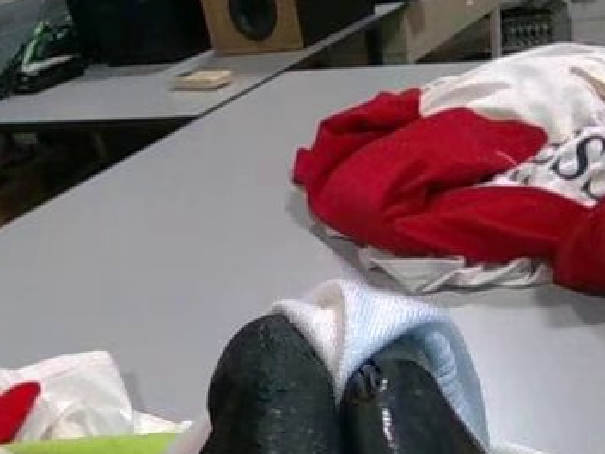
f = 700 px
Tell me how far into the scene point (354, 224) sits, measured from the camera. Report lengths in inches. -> about 21.2 inches
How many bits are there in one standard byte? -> Eight bits
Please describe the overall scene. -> Two black gripper fingers hold a piece of white and pale blue fabric over a grey tabletop. A crumpled red and white garment with dark lettering lies to the right, and more white material with red and lime green items is visible at the lower left. Another table in the background holds a wood-coloured box and some dark equipment.
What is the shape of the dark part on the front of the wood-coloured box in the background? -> The dark part on the front of the box is round.
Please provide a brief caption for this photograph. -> Gripper holding fabric above a grey table
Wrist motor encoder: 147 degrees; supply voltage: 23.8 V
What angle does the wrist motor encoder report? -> The wrist motor encoder reports 147 degrees.
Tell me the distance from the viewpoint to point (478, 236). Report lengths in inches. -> about 18.7 inches
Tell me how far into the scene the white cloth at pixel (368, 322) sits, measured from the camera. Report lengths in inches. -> about 3.4 inches
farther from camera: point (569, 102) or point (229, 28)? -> point (229, 28)
